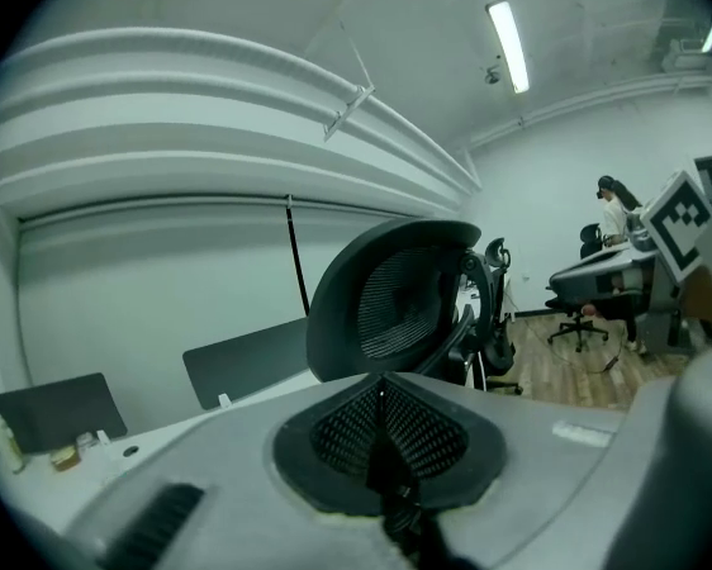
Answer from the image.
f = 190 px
(1) How do the point at (508, 151) and the point at (422, 134) compare, which is closer to the camera?
Solution: The point at (422, 134).
(2) Give me the depth of the point at (278, 348). (in cm)
Solution: 77.3 cm.
(3) Report the point-to-point distance between the point at (409, 241) and the point at (508, 151). (in cm)
Solution: 336.4 cm.
(4) Depth of the point at (436, 129) from the viewer, in cm?
Solution: 221.6 cm.
(5) please estimate depth for the point at (409, 241)
(in cm)
Solution: 15.6 cm.
